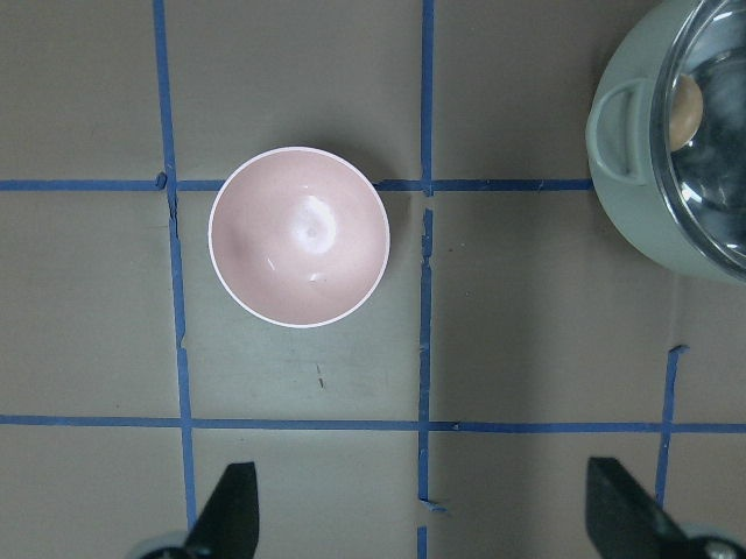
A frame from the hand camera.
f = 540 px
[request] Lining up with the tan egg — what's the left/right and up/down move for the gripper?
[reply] 22.2 cm to the right and 15.8 cm up, then it's aligned.
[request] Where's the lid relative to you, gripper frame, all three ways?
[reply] The move is 24.7 cm to the right, 14.3 cm up and 29.9 cm forward.
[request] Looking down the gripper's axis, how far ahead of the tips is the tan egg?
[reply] I'd say 27.0 cm.
